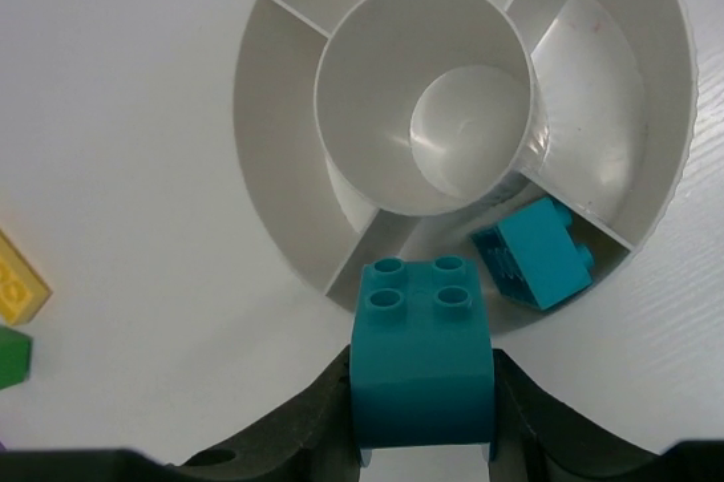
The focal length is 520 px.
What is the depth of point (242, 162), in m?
0.185
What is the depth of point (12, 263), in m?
0.323
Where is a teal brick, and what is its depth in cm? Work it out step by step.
Location: (421, 355)
Endpoints: (349, 363), (492, 356)
Span in pixels = sqrt((492 - 349)**2 + (363 - 356)**2) = 143 px
Physical span ~ 3.2 cm
Distance from the camera = focal length * physical span / span in pixels = 520 * 3.2 / 143 = 11.6 cm
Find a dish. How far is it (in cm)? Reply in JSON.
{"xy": [598, 102], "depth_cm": 22.5}
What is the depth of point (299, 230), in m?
0.203
